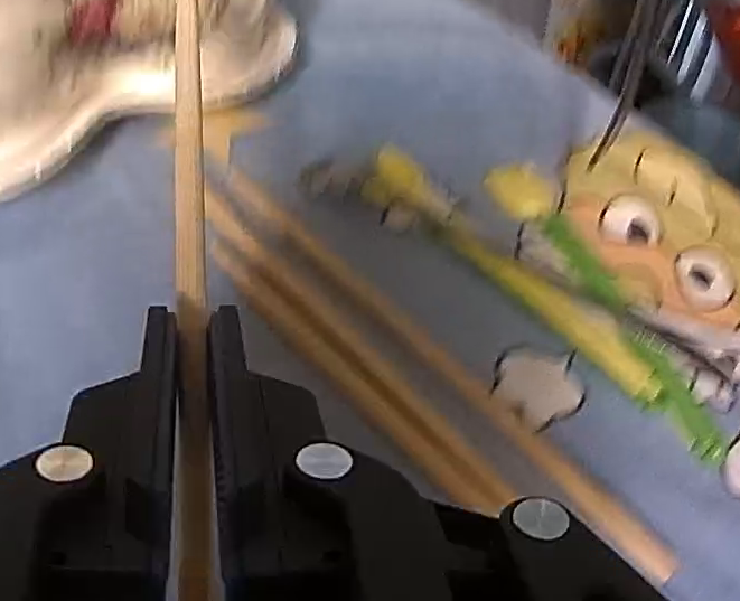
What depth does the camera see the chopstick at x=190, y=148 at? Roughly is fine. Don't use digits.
Fifteen centimetres
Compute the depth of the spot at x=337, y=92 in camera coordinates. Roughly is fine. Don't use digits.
Twenty-eight centimetres
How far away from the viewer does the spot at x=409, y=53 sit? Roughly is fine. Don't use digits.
Thirty-one centimetres
